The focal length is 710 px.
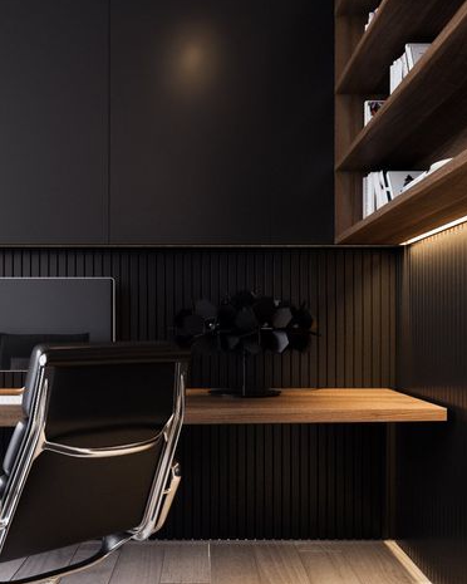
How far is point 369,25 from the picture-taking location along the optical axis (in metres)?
2.48

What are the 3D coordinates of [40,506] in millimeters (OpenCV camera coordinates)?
(-528, 588, 1926)

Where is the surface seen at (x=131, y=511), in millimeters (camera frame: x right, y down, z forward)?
(-310, 664, 2138)

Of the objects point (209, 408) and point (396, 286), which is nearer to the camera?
point (209, 408)

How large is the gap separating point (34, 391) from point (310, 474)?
6.50 ft

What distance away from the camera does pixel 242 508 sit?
3.45 m

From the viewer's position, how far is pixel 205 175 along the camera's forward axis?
121 inches

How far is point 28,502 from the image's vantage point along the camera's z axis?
1.90m

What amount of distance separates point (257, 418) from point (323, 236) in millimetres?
883

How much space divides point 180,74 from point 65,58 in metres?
0.50

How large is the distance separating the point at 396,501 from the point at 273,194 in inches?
62.1

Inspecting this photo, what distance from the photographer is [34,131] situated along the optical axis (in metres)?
3.02

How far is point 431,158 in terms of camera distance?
9.55 feet

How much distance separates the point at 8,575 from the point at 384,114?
2341 millimetres

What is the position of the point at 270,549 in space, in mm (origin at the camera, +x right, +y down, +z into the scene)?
(170, 1189, 3301)

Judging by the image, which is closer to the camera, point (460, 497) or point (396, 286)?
point (460, 497)

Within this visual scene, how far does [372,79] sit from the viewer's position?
9.61 feet

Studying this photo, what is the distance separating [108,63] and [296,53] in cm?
83

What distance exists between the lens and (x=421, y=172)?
9.62 feet

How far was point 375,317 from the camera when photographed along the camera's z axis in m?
3.48
